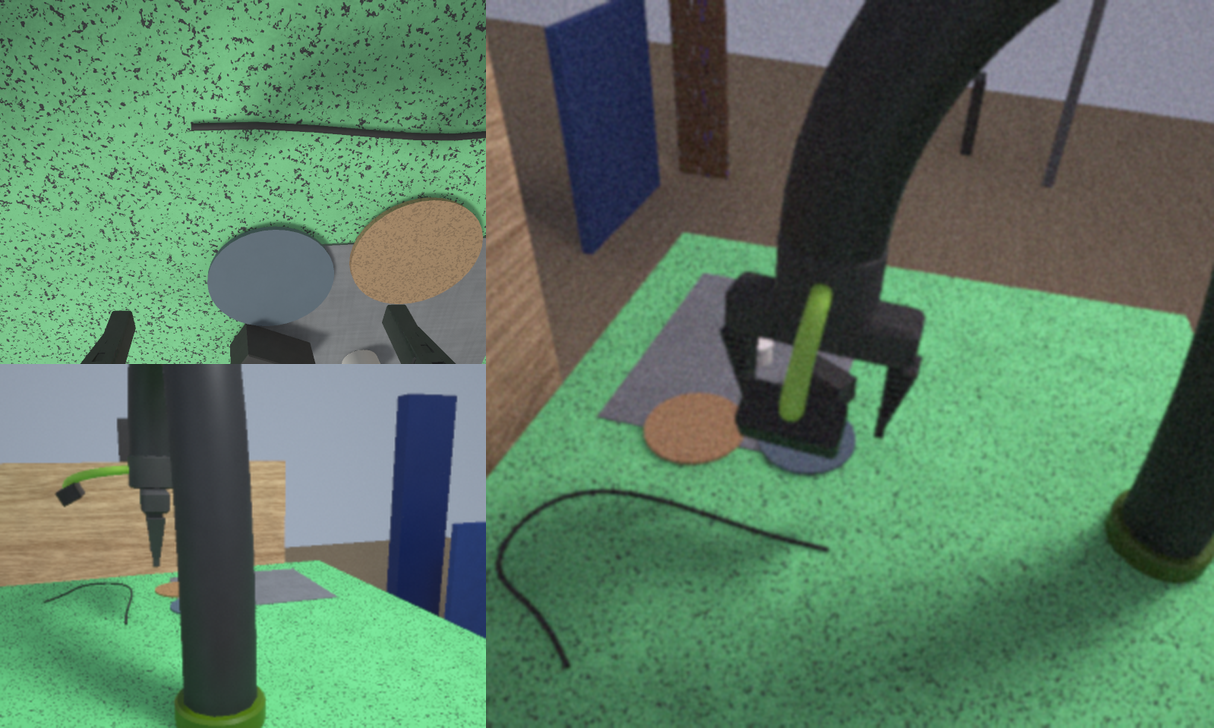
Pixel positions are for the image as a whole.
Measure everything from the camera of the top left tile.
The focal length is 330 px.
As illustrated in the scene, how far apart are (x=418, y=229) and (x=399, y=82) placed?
106 millimetres

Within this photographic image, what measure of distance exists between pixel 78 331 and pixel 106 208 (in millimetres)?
125

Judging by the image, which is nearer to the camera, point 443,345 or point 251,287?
point 251,287

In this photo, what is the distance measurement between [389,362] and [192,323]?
0.187 m

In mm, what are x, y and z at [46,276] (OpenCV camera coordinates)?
(-144, 69, 242)

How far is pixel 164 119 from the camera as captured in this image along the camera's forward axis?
0.194m

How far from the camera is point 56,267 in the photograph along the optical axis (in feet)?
0.784

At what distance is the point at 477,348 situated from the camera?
303mm

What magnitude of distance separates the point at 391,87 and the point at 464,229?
12.1 centimetres

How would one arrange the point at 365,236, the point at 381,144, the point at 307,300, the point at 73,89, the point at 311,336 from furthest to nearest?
1. the point at 311,336
2. the point at 307,300
3. the point at 365,236
4. the point at 381,144
5. the point at 73,89

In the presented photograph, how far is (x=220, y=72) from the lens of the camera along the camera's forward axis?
0.602 ft

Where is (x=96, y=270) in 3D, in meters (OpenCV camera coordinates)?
(-0.107, 0.065, 0.242)

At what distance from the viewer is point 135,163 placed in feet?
0.674

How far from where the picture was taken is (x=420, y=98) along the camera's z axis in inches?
7.72

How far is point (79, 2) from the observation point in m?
0.165

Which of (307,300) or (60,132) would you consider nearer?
(60,132)

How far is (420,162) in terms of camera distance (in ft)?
0.707
